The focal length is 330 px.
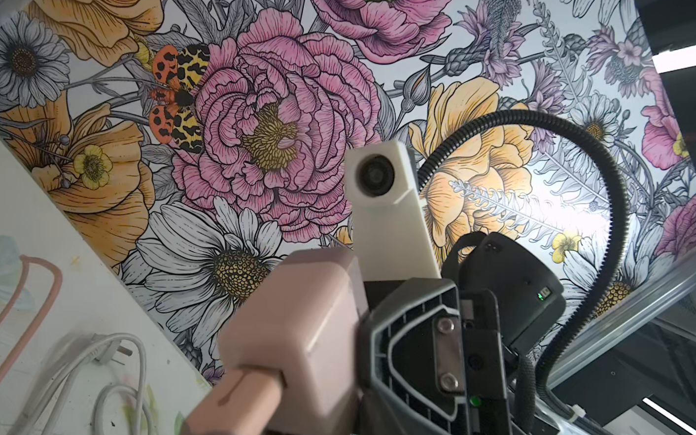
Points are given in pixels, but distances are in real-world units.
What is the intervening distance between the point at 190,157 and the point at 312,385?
522mm

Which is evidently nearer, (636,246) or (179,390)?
(179,390)

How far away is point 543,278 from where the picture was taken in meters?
0.226

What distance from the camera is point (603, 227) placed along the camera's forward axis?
0.708 metres

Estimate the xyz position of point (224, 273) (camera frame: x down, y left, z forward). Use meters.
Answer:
(0.092, 0.220, 0.559)

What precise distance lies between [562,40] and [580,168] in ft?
0.697

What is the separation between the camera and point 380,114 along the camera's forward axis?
0.572 m

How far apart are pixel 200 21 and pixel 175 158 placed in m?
0.200

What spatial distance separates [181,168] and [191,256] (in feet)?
0.460

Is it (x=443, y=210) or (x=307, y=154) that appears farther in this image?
(x=443, y=210)

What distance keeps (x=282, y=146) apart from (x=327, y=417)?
504mm

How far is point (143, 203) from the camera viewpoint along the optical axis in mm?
508

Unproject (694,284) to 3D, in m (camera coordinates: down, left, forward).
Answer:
(0.125, -0.664, 0.747)

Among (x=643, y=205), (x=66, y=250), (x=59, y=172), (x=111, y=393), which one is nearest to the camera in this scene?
(x=111, y=393)

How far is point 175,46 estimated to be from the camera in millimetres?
482

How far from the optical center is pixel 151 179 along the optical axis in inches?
19.89

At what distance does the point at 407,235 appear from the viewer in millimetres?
192

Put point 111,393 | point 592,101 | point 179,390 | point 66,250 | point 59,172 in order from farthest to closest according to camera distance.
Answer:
1. point 592,101
2. point 59,172
3. point 179,390
4. point 66,250
5. point 111,393

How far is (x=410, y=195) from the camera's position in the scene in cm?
19.0

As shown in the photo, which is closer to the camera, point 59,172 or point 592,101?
point 59,172

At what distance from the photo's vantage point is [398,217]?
192 millimetres

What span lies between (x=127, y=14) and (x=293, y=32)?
248 mm

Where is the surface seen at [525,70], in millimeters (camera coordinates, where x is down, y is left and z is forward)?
(-233, -295, 615)
